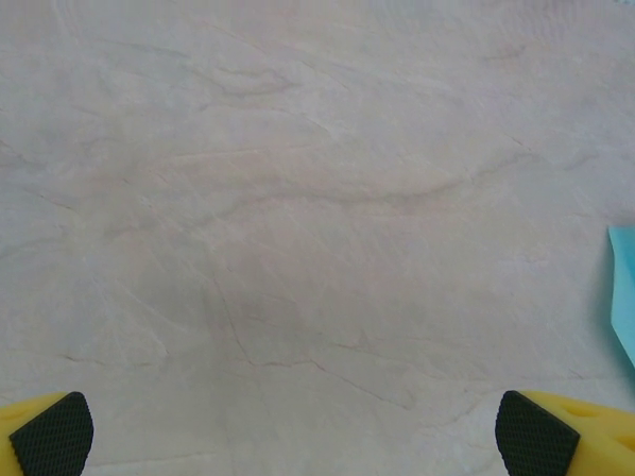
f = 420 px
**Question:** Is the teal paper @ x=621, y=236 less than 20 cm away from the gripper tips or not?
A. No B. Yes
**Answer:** A. No

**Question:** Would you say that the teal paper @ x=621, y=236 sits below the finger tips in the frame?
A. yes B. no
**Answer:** B. no

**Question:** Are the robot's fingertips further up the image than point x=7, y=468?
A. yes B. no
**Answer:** A. yes

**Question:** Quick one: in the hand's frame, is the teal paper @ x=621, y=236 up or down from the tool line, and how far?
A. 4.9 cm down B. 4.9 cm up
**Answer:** A. 4.9 cm down

